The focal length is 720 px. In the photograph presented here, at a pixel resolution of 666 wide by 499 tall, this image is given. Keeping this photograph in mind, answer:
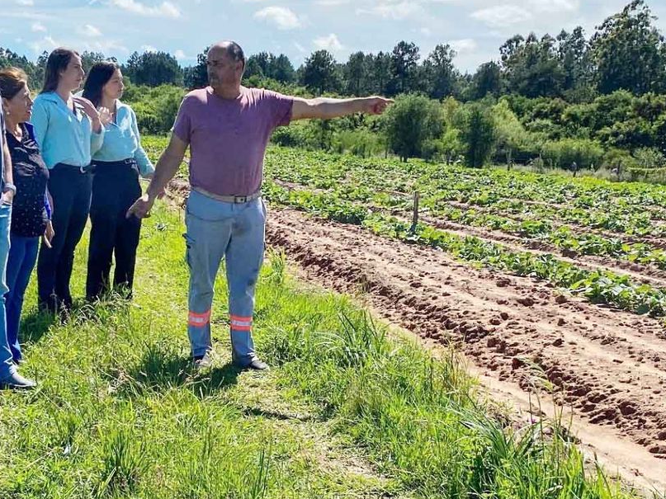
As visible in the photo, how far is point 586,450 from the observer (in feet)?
13.7

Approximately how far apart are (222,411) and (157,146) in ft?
114

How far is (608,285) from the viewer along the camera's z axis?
8.16 metres

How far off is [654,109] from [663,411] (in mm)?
50276

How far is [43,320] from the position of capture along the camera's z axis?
4867 mm

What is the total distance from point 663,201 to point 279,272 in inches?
628

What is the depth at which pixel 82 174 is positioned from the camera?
188 inches

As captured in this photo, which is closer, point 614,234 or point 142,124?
point 614,234

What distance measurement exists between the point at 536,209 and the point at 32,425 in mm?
15145

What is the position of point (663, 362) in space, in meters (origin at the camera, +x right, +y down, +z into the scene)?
(2.62, 0.90, 5.86)

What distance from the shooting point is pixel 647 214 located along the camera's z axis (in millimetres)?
17031

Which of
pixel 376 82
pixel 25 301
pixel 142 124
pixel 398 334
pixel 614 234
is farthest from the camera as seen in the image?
pixel 376 82

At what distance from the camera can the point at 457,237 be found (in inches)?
474

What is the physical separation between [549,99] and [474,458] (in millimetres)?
59602

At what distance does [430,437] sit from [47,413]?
73.9 inches

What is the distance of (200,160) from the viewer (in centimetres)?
416

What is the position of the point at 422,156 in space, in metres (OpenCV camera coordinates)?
(5.39, -5.69, 43.93)

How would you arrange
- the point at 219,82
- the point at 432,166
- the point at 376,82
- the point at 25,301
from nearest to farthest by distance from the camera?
the point at 219,82
the point at 25,301
the point at 432,166
the point at 376,82

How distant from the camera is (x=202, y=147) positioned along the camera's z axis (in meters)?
4.11

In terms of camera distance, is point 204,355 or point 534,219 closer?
point 204,355

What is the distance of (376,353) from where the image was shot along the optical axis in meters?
4.76

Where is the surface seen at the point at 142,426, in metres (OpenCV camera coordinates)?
(-0.91, 0.84, 3.39)

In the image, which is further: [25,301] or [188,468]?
[25,301]
